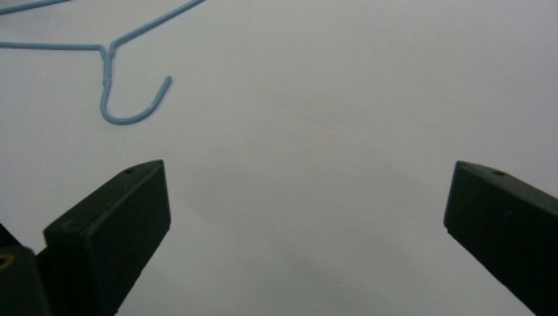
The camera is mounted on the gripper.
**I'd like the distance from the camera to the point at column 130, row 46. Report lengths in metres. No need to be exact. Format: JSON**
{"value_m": 0.27}

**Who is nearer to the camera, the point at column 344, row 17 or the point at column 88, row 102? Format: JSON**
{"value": "point at column 88, row 102"}

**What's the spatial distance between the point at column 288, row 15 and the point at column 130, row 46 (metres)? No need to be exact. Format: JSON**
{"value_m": 0.15}

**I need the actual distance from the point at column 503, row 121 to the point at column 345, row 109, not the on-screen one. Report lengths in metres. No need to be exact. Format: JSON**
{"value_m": 0.12}

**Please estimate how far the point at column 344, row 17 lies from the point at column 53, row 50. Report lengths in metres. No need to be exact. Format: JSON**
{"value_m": 0.28}

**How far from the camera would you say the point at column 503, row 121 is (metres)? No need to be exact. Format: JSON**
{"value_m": 0.21}

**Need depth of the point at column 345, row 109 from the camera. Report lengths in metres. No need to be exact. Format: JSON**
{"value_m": 0.22}

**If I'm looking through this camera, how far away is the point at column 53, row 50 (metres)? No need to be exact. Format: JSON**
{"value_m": 0.27}

